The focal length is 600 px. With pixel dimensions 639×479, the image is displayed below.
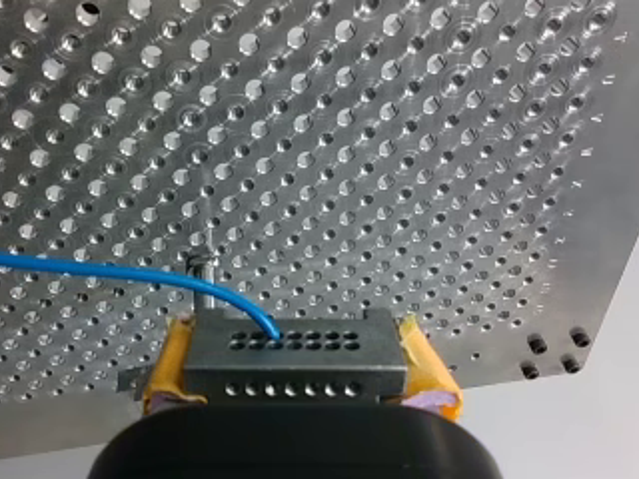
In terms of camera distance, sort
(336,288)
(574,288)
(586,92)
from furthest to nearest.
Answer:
(574,288) → (336,288) → (586,92)

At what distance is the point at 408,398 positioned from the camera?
0.11 meters

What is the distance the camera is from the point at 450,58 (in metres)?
0.27

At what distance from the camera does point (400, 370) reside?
0.11 metres

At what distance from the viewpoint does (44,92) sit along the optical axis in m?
0.25

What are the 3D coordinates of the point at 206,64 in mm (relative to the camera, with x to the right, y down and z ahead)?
(-47, -73, 252)

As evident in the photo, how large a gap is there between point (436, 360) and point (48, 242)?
0.792 ft

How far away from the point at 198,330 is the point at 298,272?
0.727ft

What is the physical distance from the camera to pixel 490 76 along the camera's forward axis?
0.915 ft

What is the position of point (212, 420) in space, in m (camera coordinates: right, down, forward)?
(-0.015, 0.025, 0.081)

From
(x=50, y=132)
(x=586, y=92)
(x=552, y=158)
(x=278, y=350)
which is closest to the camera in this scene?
(x=278, y=350)

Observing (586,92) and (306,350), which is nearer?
(306,350)

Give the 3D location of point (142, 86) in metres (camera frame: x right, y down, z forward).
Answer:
(-0.075, -0.065, 0.254)

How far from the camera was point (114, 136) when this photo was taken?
267mm

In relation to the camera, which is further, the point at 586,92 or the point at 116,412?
the point at 116,412

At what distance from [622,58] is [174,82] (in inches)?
7.91

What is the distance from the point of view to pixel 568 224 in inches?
13.76

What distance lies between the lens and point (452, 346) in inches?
16.05

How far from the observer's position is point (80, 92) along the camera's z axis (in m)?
0.25

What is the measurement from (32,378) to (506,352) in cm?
31.2

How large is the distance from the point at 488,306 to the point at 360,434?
326mm

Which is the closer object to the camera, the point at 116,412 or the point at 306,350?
the point at 306,350

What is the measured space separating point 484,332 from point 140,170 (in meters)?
0.25
